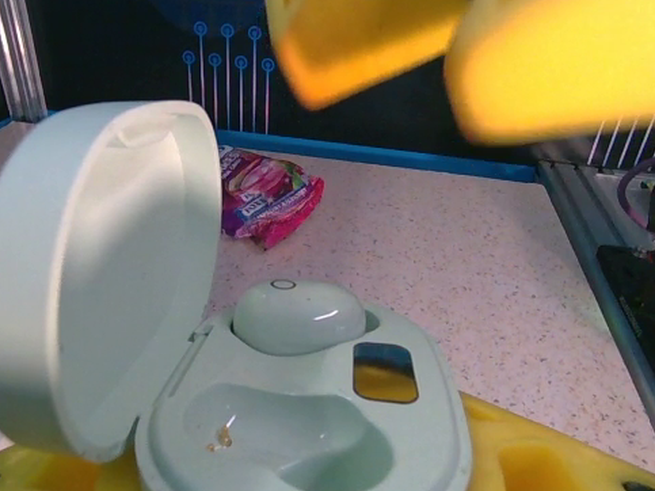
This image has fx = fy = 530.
Query: Tell me which of the spot at pixel <330, 441> and the spot at pixel <606, 270> sits nearer to the lens.
Result: spot at pixel <330, 441>
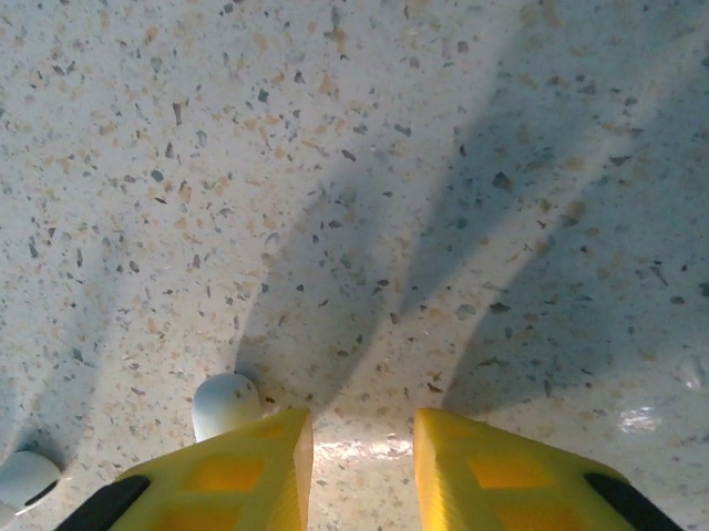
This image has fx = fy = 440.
Query: Tell me which of the spot at pixel <103, 236> and the spot at pixel <616, 219> sits nearer to the lens.
Result: spot at pixel <616, 219>
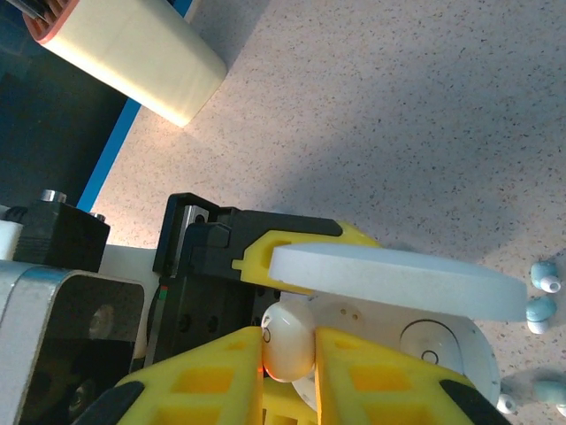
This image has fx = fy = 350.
Query: Tell me which of the spot at pixel <94, 183> and the spot at pixel <445, 131> sits nearer to the lens.
Result: spot at pixel <445, 131>
